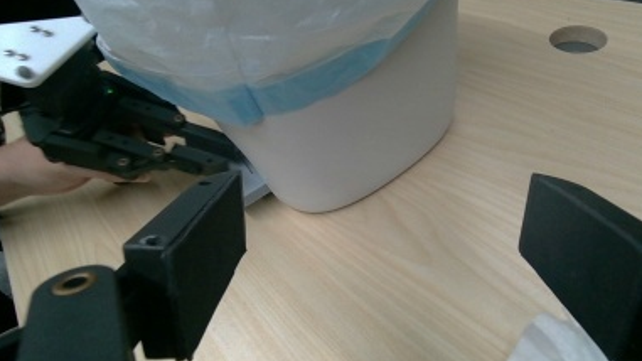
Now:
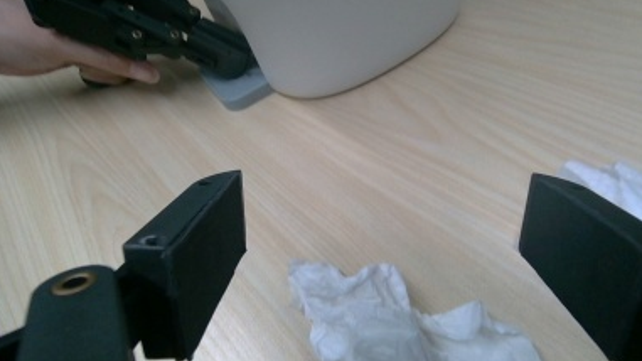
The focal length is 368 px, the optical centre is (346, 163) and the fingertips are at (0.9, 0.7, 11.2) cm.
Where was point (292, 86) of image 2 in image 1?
[300, 201]
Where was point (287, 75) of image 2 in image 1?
[294, 195]
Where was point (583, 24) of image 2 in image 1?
[569, 135]
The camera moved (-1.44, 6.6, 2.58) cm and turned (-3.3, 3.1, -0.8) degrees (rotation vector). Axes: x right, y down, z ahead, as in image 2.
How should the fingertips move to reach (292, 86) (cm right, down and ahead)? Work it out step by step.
Match in image 1: (300, 201)
Lens distortion: small
With the camera's turn undone = (300, 201) rotated by (3.3, -3.1, 0.8) degrees = (279, 179)
Shift in y = 179 - 86 = 93 px
Pixels from centre = 179 - 163 = 16 px
Depth = (focal length · move down - pixels from centre · move ahead) / shift = (368 · 6.6 - 16 · 2.58) / 93 = (2428.8 - 41.28) / 93 = 2387.52 / 93 = 25.7 cm
Right of the camera = (x - centre x) · depth / focal length = (292 - 346) · 25.7 / 368 = -3.8 cm
Down from the camera = (y - centre y) · depth / focal length = (86 - 163) · 25.7 / 368 = -5.4 cm
Offset = (right, down, depth) - fingertips = (-3.8, -5.4, 25.7) - (0.9, 0.7, 11.2) = (-4.7, -6.1, 14.5) cm
Between the fingers? no
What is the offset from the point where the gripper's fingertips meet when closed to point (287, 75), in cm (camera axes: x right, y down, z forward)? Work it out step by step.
Match in image 1: (294, 195)
Lens distortion: small
With the camera's turn undone = (294, 195) rotated by (3.3, -3.1, 0.8) degrees = (273, 173)
Shift in y = 173 - 75 = 98 px
Pixels from centre = 173 - 163 = 10 px
Depth = (focal length · move down - pixels from centre · move ahead) / shift = (368 · 6.6 - 10 · 2.58) / 98 = (2428.8 - 25.8) / 98 = 2403 / 98 = 24.5 cm
Right of the camera = (x - centre x) · depth / focal length = (287 - 346) · 24.5 / 368 = -3.9 cm
Down from the camera = (y - centre y) · depth / focal length = (75 - 163) · 24.5 / 368 = -5.9 cm
Offset = (right, down, depth) - fingertips = (-3.9, -5.9, 24.5) - (0.9, 0.7, 11.2) = (-4.8, -6.6, 13.3) cm
Between the fingers? no
